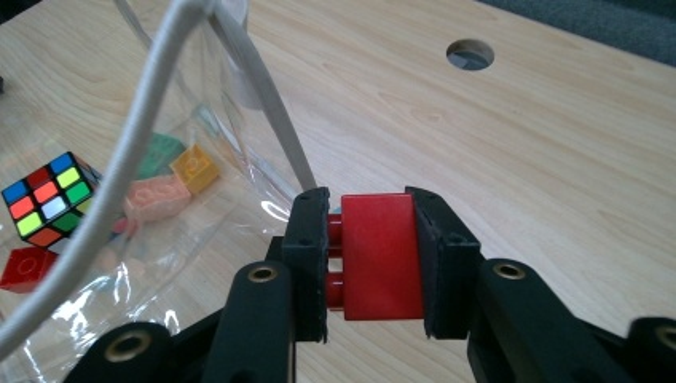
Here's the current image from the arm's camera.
Length of the straight line joining pixel <526, 40> and pixel <408, 48>? Answer in centimetres.
12.6

Length of the straight line joining pixel <657, 257> and pixel <592, 276>? Answer in centimetres.
5.1

Length of the straight line joining pixel <372, 307> and pixel <353, 39>? Answer in centimetres.
37.2

In this picture, how far from the camera is pixel <372, 307>? Answer in centimetres.
8.7

How far off is pixel <657, 257> from whoever took this picture? Answer in centimetres.
25.4

Need depth of pixel <408, 48> from the camera. Answer in centimetres.
38.2

Looking at this photo, what's the depth of pixel <592, 276>? Answer in centimetres.
25.2

I need to know which is nearer the camera, pixel <91, 305> or pixel <526, 40>.
pixel <91, 305>

